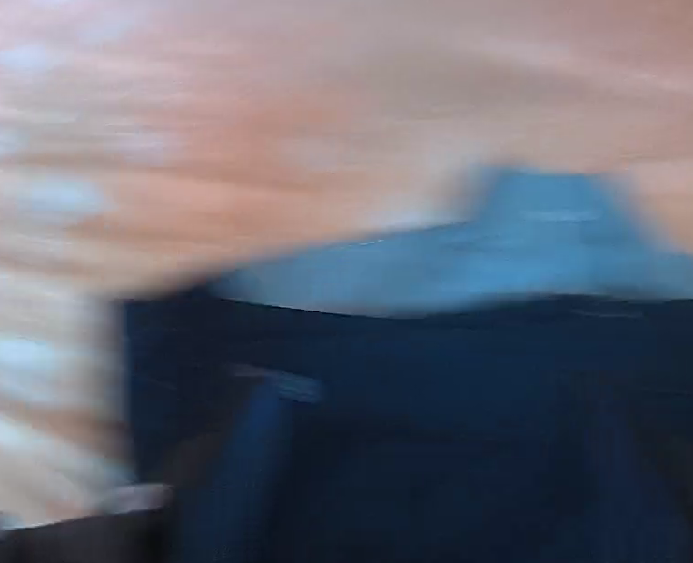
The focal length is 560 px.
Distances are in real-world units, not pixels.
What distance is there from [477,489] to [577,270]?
17.3 cm

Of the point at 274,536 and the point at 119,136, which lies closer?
the point at 274,536

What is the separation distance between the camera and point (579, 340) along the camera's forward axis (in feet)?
0.974

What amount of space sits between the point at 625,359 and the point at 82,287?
0.995 feet

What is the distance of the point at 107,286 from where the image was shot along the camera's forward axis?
0.274m

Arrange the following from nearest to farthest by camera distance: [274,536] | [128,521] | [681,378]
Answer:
1. [128,521]
2. [274,536]
3. [681,378]

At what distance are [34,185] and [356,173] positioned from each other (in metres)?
0.214

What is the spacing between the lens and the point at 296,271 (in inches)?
11.71

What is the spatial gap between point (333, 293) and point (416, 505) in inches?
4.60

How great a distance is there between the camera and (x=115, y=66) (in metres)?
0.387

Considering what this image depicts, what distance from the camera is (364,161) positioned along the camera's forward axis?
386 mm

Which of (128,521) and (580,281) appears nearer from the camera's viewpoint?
(128,521)

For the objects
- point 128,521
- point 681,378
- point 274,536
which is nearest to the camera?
point 128,521

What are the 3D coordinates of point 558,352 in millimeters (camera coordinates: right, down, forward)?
(115, 40, 289)

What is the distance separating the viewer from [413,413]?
0.254 metres

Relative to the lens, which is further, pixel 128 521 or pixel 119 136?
pixel 119 136

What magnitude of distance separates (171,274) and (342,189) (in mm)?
130

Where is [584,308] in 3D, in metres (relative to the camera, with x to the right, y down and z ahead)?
(0.143, 0.017, 0.316)

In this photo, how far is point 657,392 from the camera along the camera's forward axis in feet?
0.924

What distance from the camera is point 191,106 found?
1.237 feet

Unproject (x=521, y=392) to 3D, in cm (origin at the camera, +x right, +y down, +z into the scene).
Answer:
(8.7, 5.7, 26.9)

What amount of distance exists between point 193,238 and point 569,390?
22.2cm

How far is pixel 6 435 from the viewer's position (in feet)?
0.693
